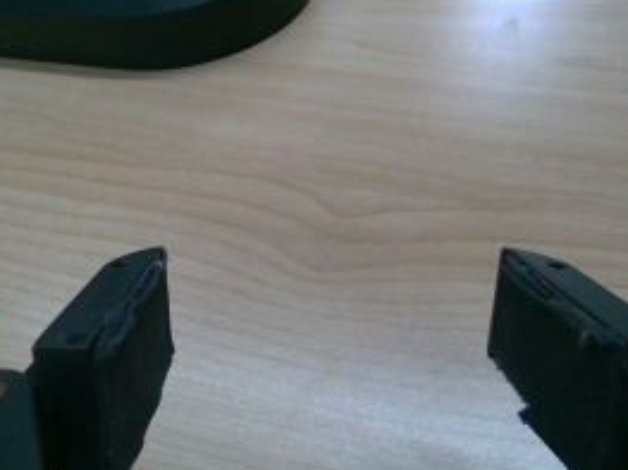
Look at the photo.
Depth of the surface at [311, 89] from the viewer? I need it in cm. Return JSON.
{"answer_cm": 23.9}
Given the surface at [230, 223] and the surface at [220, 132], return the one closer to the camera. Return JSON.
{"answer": "surface at [230, 223]"}
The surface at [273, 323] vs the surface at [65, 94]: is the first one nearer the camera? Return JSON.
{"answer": true}
